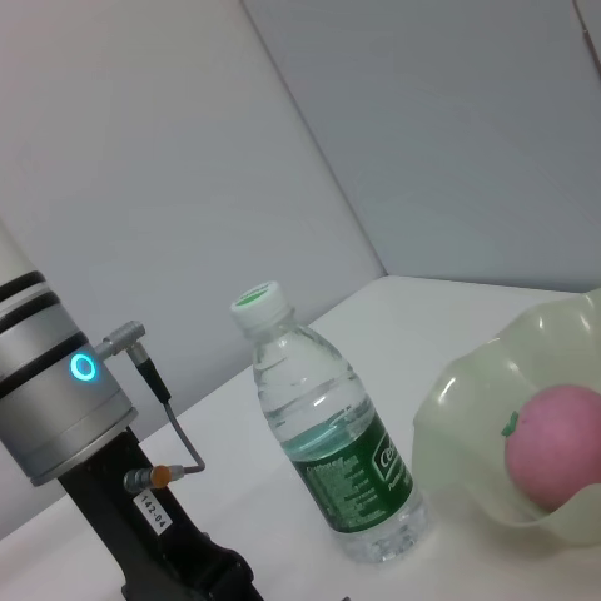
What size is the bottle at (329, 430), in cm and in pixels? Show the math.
Real span ≈ 18.1 cm
Opposite edges: (253, 288), (396, 555)
Apparent span = √((396 − 253)² + (555 − 288)²) = 303 px
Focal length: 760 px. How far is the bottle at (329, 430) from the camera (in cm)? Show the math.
Depth = focal length × real span ÷ apparent span = 760 × 18.1 ÷ 303 = 45.4 cm
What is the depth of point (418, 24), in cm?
63.0
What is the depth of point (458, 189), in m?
0.714
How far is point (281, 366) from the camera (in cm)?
42.6
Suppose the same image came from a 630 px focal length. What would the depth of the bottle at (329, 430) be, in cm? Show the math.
Depth = focal length × real span ÷ apparent span = 630 × 18.1 ÷ 303 = 37.6 cm
